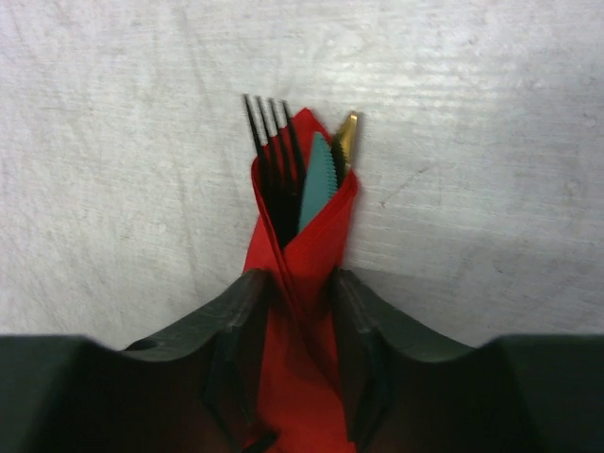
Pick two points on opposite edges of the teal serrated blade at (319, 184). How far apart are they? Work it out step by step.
Real size: about 1.3 cm
Endpoints: (305, 182), (337, 187)
Size in pixels = sqrt((337 - 305)^2 + (187 - 182)^2) = 32 px
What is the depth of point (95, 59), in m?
0.197
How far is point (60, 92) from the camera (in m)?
0.219
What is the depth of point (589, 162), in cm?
10.4
